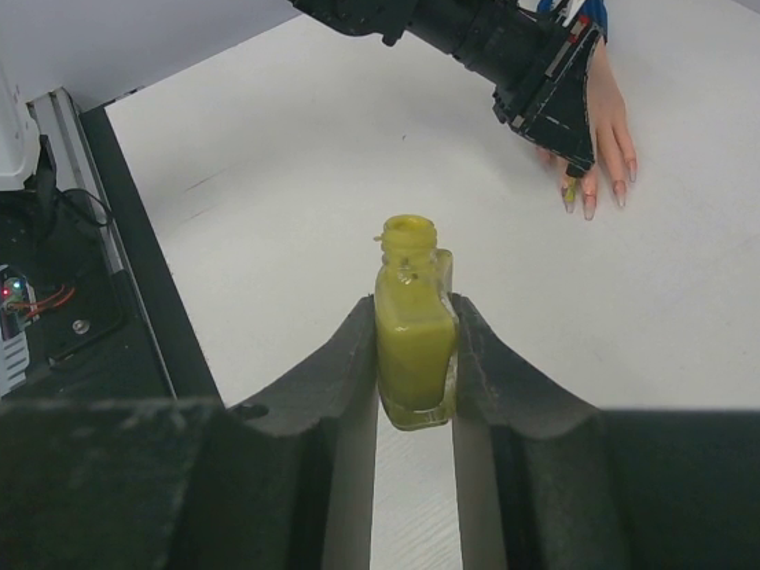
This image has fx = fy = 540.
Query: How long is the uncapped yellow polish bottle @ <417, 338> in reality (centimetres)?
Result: 4.9 cm.
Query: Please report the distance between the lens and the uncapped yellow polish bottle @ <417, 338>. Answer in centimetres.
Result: 11.2 cm.
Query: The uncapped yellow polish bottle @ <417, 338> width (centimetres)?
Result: 1.8 cm.
